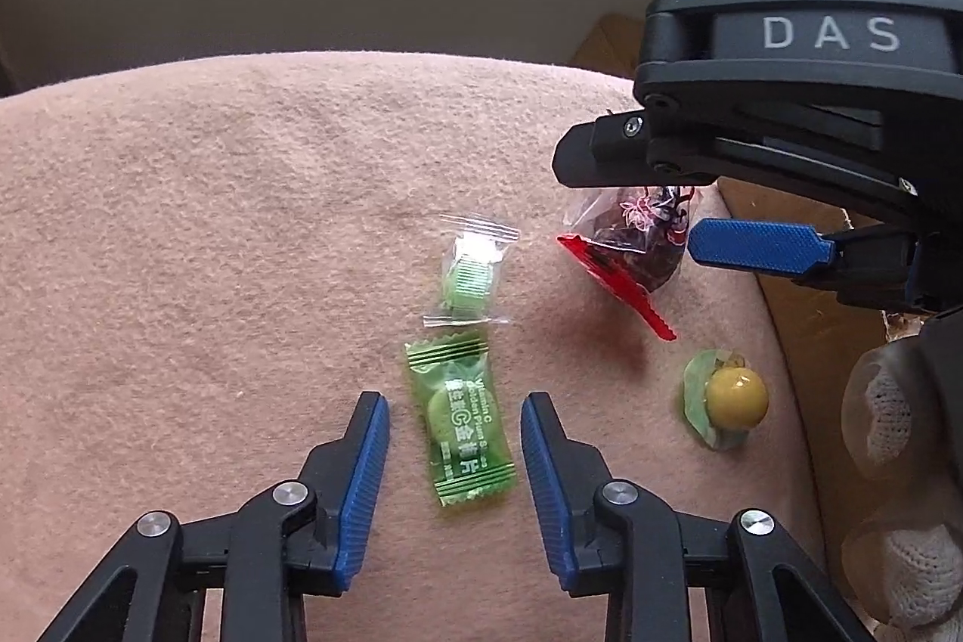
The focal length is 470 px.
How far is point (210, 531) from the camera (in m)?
0.068
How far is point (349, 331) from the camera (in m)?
0.131
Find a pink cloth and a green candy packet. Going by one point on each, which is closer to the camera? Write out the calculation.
Pink cloth: at (134, 289), depth ≈ 11.3 cm
Green candy packet: at (449, 368), depth ≈ 13.3 cm
Depths: 11.3 < 13.3
Answer: pink cloth
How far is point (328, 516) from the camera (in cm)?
7.4
